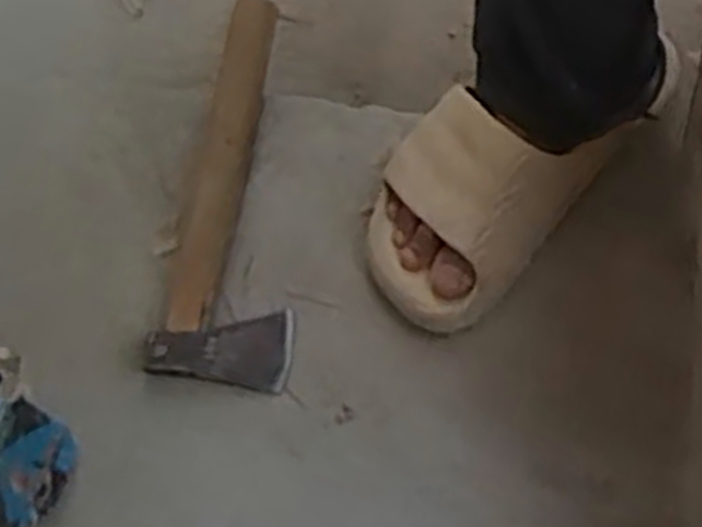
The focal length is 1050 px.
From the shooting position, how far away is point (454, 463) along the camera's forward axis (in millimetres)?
702

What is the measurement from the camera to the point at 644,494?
2.180 feet

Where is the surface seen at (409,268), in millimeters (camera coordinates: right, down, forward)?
(44, 3, 744)

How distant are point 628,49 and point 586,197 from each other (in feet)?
0.37

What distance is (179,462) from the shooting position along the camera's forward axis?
0.74 m

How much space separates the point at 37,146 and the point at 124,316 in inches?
6.57

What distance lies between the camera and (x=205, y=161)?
0.82 metres

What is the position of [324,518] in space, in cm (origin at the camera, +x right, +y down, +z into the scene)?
(-1.3, 16.3, 70.1)

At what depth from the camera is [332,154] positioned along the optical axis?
0.82 metres

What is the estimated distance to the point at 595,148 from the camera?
741 mm

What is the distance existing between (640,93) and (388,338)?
0.25 meters

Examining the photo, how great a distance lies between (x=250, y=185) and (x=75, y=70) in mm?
237

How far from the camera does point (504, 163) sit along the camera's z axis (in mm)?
722

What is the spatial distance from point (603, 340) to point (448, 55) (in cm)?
34.8

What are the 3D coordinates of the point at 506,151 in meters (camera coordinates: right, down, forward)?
(0.110, -0.079, 0.723)

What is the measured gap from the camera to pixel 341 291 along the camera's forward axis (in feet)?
2.52

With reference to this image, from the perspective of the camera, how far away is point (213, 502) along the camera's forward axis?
2.366 ft
